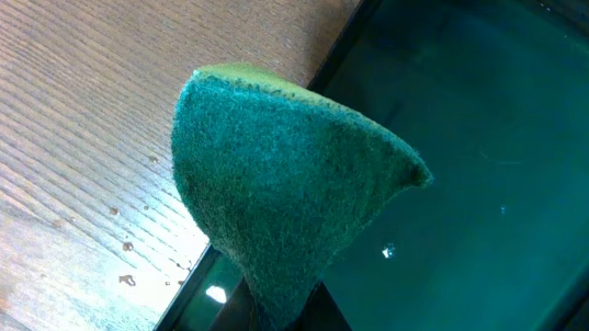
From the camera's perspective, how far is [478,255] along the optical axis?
198 mm

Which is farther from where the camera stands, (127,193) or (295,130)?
(127,193)

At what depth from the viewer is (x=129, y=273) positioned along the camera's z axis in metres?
0.202

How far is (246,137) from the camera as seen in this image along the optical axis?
0.243 feet

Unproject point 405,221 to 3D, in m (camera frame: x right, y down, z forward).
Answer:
(0.060, 0.031, 0.196)

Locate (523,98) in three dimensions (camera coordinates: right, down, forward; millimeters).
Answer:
(118, -35, 187)

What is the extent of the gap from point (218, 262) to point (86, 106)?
113 millimetres

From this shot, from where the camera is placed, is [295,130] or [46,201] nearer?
[295,130]

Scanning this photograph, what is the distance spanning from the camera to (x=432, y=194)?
7.65 inches

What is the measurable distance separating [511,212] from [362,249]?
82 millimetres

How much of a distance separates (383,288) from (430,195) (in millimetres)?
58

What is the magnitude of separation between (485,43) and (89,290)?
25.8 centimetres

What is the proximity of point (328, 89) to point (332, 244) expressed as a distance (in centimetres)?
12.3

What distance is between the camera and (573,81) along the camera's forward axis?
0.186 meters

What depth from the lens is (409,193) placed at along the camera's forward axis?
0.194 metres

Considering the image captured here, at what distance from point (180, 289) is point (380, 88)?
0.153m

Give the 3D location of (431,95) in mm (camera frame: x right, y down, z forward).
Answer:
(71, -36, 188)

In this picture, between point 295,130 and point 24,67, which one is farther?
point 24,67

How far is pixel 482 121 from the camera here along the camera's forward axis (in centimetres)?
18.9

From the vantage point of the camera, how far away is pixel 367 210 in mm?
81

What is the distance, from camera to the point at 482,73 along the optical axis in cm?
18.6
